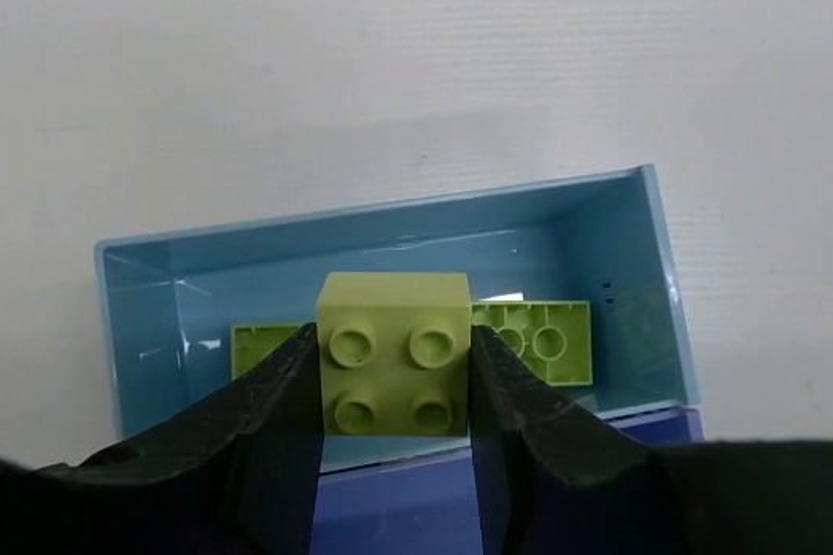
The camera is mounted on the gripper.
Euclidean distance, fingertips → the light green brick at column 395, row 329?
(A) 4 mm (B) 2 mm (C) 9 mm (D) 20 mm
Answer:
(D)
